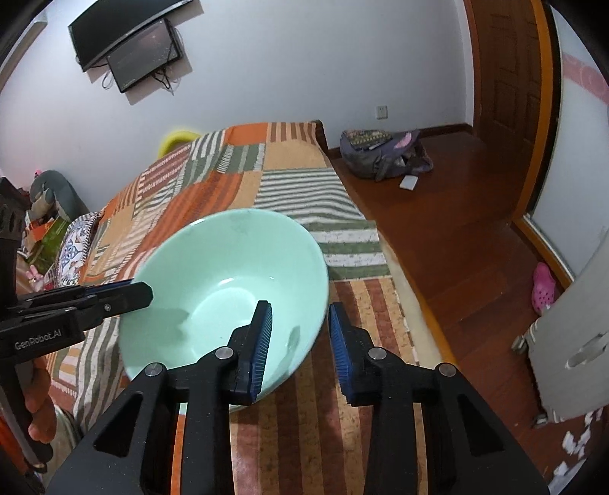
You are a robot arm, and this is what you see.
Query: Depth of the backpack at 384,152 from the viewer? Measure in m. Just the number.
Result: 1.068
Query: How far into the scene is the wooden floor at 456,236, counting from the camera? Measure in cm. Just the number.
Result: 85.1
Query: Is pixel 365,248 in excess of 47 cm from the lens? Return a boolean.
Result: False
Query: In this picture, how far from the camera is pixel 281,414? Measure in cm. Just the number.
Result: 12.6
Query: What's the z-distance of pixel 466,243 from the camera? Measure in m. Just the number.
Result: 0.815
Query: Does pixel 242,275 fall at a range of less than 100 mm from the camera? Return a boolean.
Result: False
